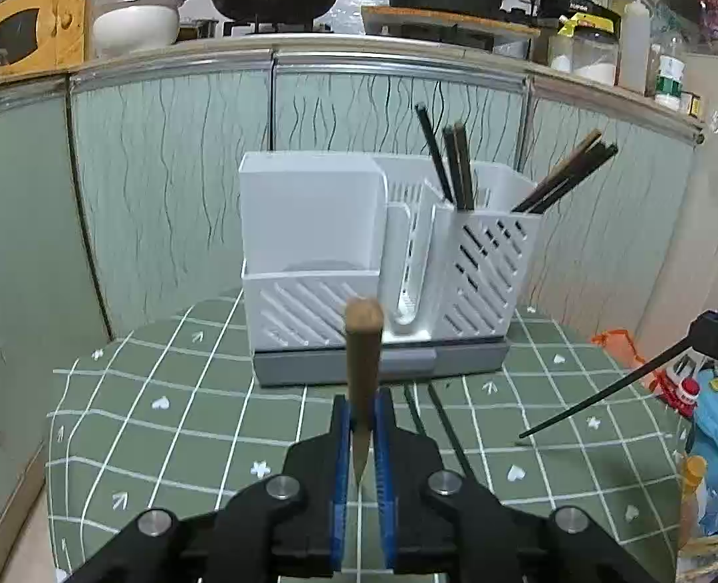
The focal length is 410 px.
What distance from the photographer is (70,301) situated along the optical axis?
744mm

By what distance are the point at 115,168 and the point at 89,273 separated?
0.272m

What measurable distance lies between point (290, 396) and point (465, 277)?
17.8 centimetres

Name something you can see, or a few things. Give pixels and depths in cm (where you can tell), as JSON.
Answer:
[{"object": "brown wooden chopstick", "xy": [360, 346]}, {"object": "green checked table", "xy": [198, 399], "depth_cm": 32.3}, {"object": "white utensil rack", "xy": [310, 239], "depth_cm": 30.8}]

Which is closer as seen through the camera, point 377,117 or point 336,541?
point 336,541

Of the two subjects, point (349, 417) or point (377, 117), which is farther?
point (377, 117)

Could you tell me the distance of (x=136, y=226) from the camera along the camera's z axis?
768 millimetres

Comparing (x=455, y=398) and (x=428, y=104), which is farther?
(x=428, y=104)

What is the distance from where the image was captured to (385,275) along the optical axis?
1.047 feet

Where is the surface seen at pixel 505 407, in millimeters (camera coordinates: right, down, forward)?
(132, 103, 341)

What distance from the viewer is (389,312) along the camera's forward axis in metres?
0.337

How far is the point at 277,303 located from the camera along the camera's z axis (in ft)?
1.013

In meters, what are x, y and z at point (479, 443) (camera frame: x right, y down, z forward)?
(0.097, 0.122, 0.303)

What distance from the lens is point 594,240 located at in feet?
2.448

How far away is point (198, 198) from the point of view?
0.741m

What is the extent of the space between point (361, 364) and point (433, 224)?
232 mm

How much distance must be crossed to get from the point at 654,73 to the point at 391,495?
3.332 feet

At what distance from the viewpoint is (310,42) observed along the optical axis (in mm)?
608
